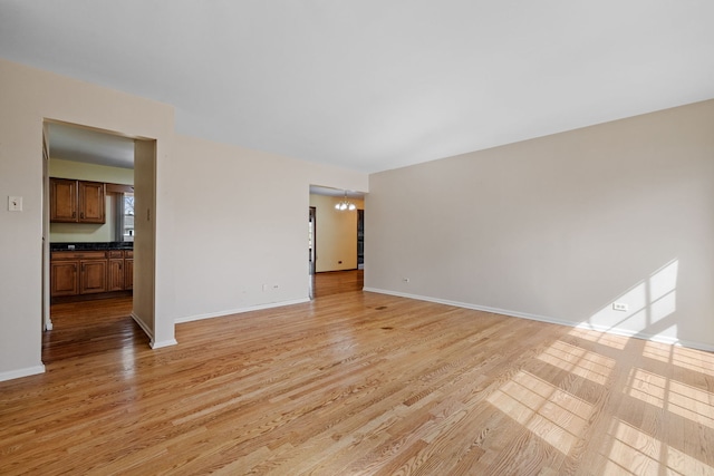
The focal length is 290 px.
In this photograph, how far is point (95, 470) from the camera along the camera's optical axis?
1.47 metres

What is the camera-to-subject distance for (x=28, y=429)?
179 cm

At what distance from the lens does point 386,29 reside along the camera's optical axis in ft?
6.95

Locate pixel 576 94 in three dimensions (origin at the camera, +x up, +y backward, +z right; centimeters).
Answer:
(148, -302, 225)

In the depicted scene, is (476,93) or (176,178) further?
(176,178)

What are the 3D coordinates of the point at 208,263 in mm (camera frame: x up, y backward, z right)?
(-377, -4328, -2190)

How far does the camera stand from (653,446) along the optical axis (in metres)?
1.67

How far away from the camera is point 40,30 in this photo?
2086 millimetres

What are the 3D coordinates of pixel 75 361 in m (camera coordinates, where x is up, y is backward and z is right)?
(-1.16, -2.76, -2.64)

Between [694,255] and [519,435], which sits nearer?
[519,435]

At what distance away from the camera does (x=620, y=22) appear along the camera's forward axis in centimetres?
205

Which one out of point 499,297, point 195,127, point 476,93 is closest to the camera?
point 476,93

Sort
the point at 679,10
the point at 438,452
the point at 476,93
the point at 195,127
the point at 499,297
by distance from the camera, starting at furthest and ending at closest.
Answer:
the point at 499,297, the point at 195,127, the point at 476,93, the point at 679,10, the point at 438,452

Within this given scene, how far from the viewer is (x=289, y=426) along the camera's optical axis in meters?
1.84

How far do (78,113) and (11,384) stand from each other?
2344 mm

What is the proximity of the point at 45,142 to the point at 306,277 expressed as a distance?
376 centimetres

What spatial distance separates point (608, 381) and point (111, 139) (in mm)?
6387

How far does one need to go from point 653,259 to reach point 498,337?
78.8 inches

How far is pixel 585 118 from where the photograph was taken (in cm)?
361

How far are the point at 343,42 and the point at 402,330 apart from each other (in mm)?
3151

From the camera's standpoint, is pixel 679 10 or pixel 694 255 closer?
pixel 679 10

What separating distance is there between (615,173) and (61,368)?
20.5 feet

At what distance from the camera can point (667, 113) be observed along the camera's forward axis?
11.0 feet
